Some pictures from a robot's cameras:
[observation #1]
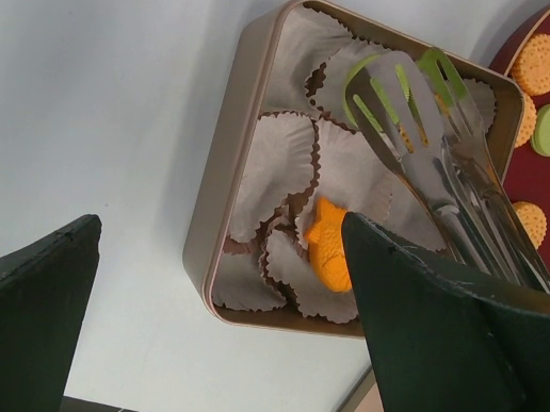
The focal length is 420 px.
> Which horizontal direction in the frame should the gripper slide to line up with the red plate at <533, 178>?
Right
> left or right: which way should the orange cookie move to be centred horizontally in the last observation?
Left
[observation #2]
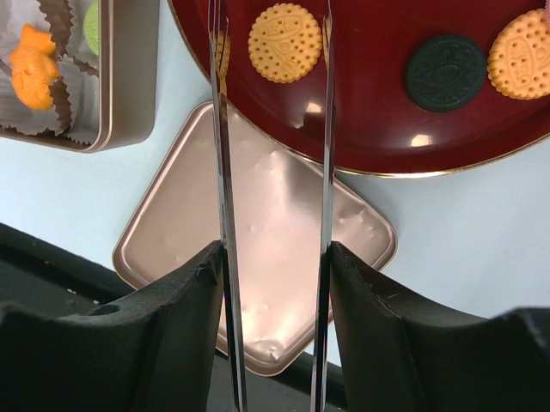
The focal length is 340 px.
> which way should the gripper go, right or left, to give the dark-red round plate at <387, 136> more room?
Left
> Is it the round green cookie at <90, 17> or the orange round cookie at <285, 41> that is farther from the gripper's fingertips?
The round green cookie
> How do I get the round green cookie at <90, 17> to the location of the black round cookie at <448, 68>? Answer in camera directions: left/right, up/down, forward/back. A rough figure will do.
9 in right, 2 in down, 1 in back
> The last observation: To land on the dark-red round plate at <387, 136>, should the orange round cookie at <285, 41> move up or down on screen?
Down
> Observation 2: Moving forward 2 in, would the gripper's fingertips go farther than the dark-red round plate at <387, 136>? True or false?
False
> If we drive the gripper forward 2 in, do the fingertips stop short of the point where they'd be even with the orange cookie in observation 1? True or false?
True
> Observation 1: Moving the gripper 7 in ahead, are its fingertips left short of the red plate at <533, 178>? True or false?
False
